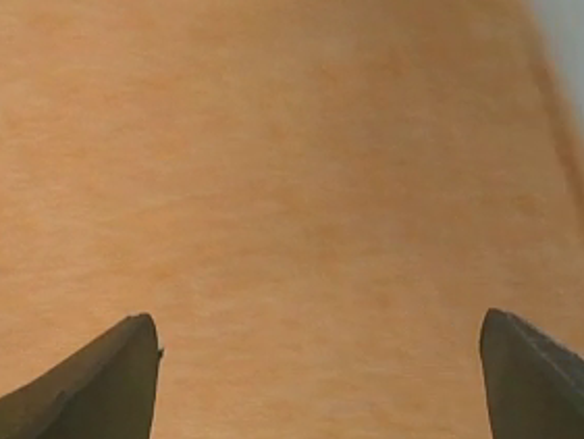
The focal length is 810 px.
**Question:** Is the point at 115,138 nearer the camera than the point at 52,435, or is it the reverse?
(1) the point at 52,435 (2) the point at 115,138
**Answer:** (1)

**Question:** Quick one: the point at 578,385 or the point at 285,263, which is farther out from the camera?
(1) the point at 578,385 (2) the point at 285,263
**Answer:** (2)

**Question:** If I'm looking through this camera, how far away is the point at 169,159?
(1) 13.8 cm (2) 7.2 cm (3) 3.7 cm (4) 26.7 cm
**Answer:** (4)

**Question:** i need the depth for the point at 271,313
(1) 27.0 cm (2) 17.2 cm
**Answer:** (1)

